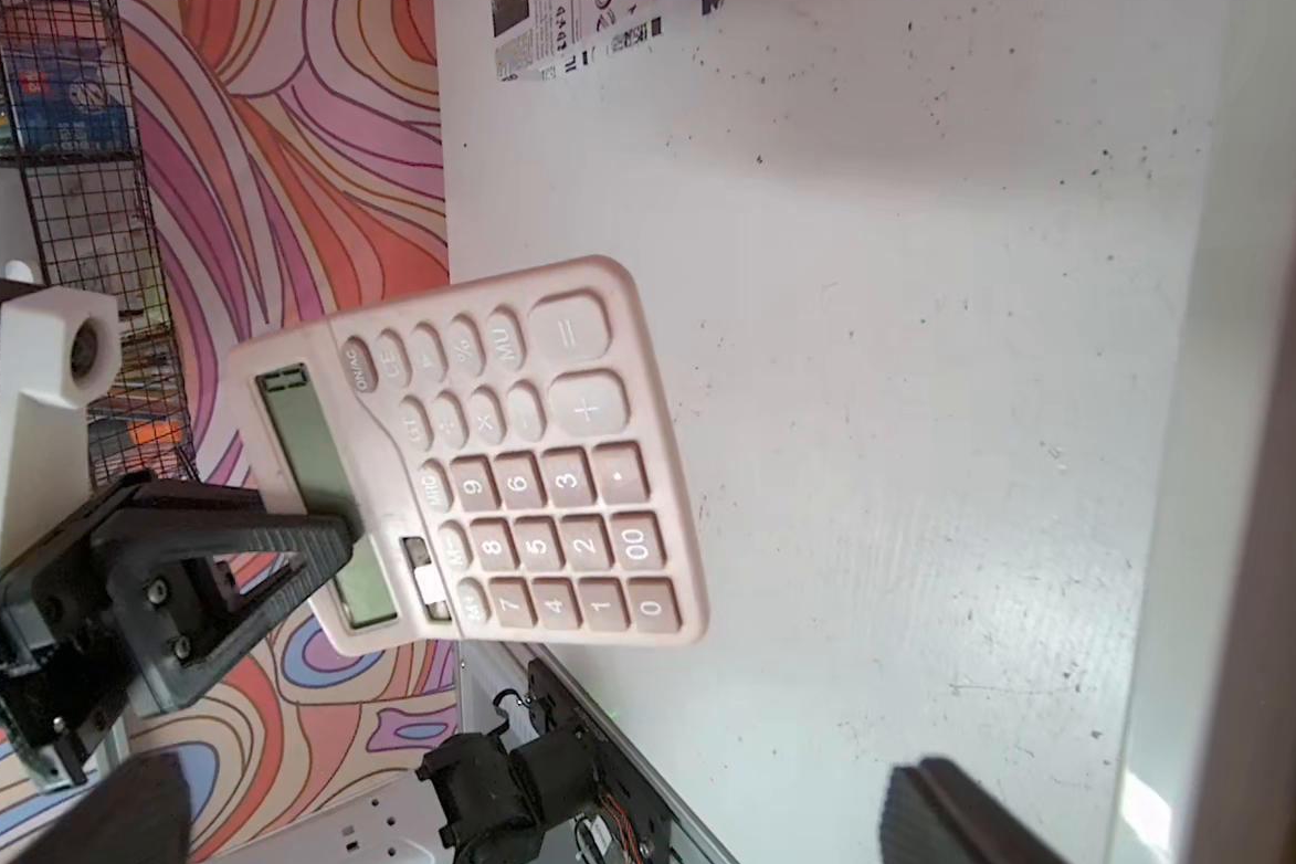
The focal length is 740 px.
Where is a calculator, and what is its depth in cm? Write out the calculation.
Location: (455, 415)
Opposite edges: (420, 295), (494, 637)
Apparent span = √((494 − 420)² + (637 − 295)²) = 350 px
Actual span ≈ 12.3 cm
Distance = focal length × actual span / apparent span = 740 × 12.3 / 350 = 26.0 cm
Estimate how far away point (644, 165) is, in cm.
46.1
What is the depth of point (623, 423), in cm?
22.7
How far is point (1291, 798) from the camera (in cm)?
14.4
